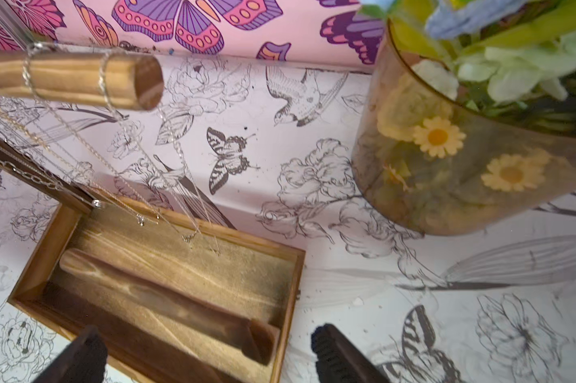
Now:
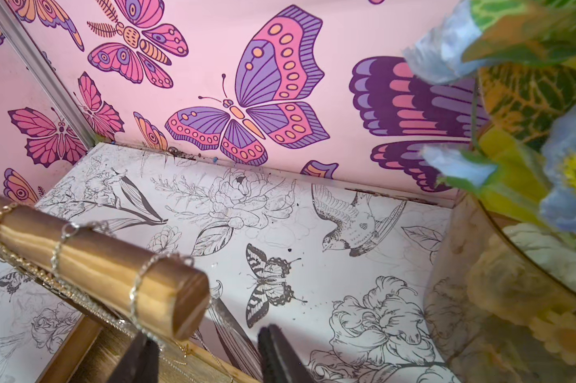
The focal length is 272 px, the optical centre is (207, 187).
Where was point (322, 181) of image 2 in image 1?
[276, 63]
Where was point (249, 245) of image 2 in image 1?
[209, 129]
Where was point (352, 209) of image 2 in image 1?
[301, 86]
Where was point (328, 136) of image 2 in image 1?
[282, 12]
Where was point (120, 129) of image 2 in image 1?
[61, 24]
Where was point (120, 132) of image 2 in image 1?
[62, 27]
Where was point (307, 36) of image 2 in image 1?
out of view
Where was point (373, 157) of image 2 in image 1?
[322, 32]
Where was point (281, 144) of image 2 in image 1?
[236, 26]
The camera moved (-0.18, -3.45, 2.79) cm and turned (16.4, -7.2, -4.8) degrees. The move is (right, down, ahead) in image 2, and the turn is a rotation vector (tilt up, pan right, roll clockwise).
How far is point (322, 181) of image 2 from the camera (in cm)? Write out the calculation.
Same point in image 1: (276, 63)
Lens distortion: small, but non-square pixels can throw off triangulation
Estimated depth ≈ 39.8 cm
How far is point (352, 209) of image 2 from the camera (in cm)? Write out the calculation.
Same point in image 1: (301, 86)
Lens distortion: small, but non-square pixels can throw off triangulation
Estimated depth ≈ 34.5 cm
